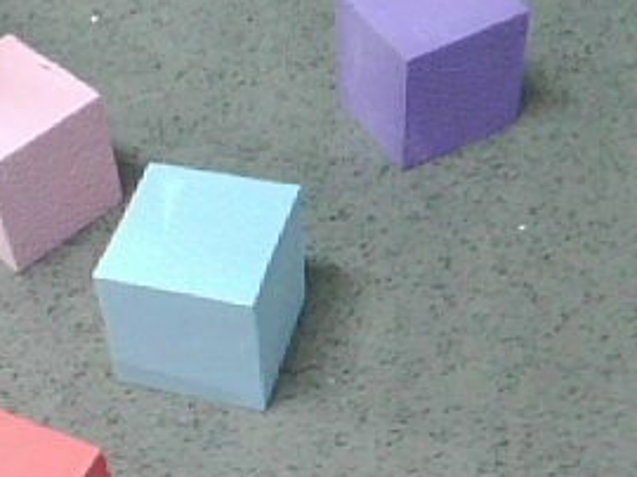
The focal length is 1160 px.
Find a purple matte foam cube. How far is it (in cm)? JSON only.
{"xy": [432, 36], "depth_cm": 47.4}
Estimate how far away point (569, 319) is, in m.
0.453
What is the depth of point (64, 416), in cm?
44.1
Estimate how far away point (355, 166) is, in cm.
51.6
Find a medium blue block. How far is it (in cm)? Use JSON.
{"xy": [201, 268], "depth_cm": 39.9}
